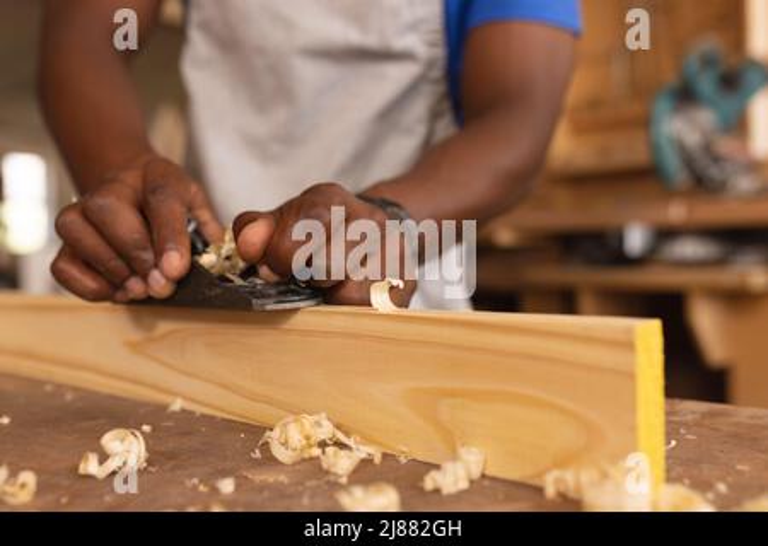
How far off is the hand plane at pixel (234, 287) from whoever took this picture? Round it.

106 cm

